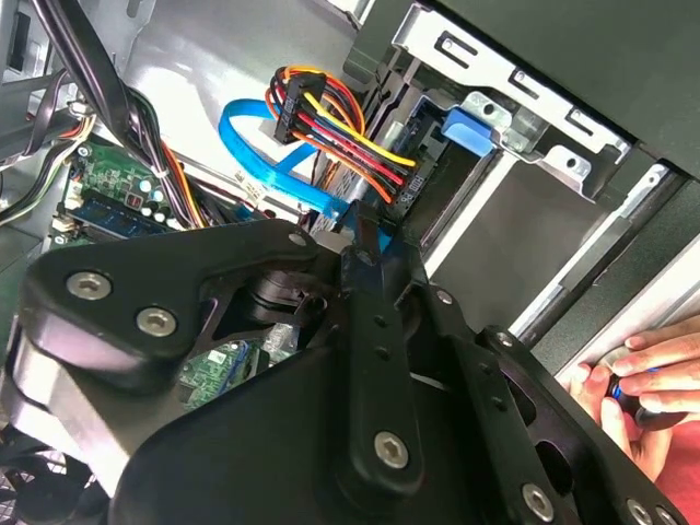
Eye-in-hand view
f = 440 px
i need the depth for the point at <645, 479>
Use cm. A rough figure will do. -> 9 centimeters
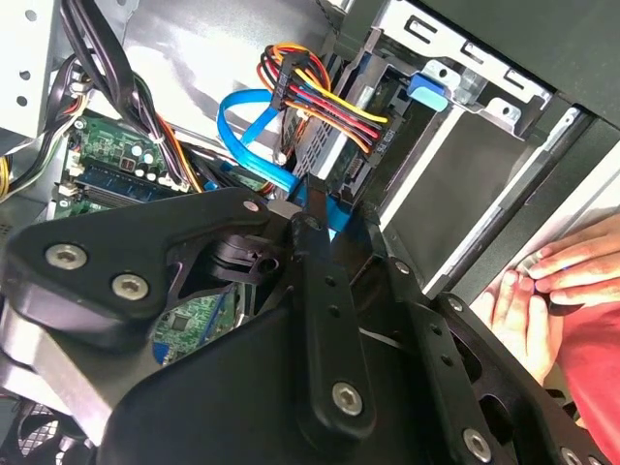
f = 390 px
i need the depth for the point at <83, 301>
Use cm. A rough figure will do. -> 6 centimeters
